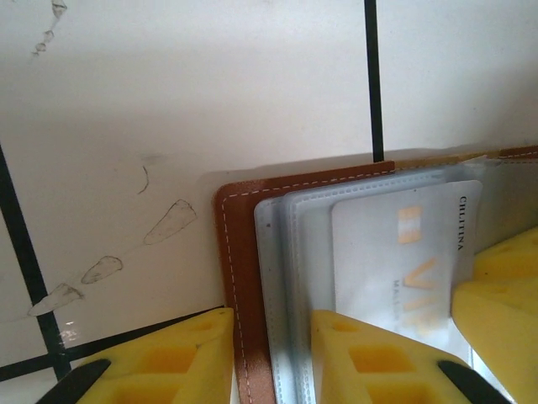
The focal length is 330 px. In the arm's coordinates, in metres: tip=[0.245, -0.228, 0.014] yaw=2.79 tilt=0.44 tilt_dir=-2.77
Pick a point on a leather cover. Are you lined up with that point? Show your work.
Leather cover: pixel (236, 199)
Where the gripper would land: (272, 325)
Gap right in the image ≈ -0.009 m
Gap up in the image ≈ 0.036 m
Image right, in the arm's axes = (cos(yaw), sin(yaw)) = (cos(2.79), sin(2.79)) = (-0.939, 0.344)
Image up, in the arm's axes = (-sin(yaw), cos(yaw)) = (-0.344, -0.939)
Move = gap right * image right + gap up * image up = -0.009 * (-0.939, 0.344) + 0.036 * (-0.344, -0.939) = (-0.004, -0.037) m
Target = tip + move = (0.245, -0.228) + (-0.004, -0.037) = (0.241, -0.265) m
Length of the move = sqrt((-0.004)^2 + (-0.037)^2) = 0.037 m
Lined up (within 0.02 m)? 0.037 >= 0.02, so no
